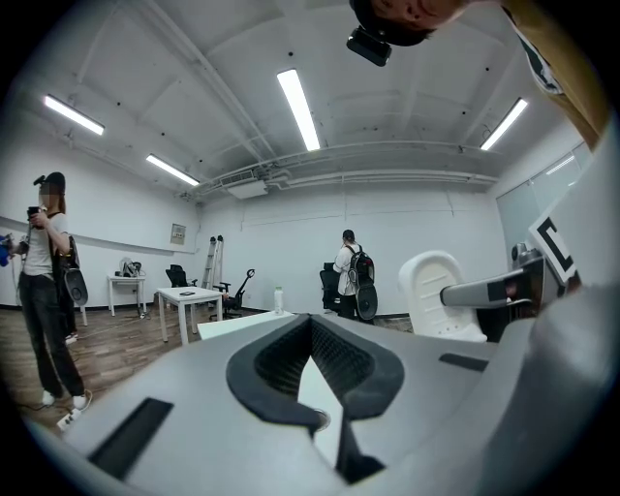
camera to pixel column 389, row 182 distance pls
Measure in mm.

3014 mm

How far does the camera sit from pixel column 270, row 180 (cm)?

300.6 cm

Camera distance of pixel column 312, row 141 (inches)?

75.0 in

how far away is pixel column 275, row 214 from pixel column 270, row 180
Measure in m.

0.854 m

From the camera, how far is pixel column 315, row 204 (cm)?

335.5 cm

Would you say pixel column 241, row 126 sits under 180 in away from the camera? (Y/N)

Y

